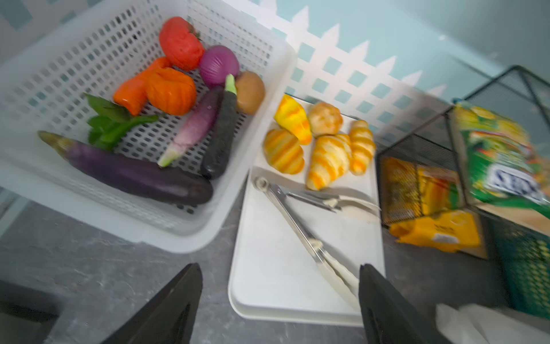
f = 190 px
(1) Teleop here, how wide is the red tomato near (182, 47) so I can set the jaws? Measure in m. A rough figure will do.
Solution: Around 0.06 meters.
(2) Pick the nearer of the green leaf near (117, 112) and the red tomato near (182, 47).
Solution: The green leaf.
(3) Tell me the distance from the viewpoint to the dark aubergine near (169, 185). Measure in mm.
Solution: Around 246 millimeters.
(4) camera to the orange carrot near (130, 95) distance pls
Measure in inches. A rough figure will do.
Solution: Around 11 inches.
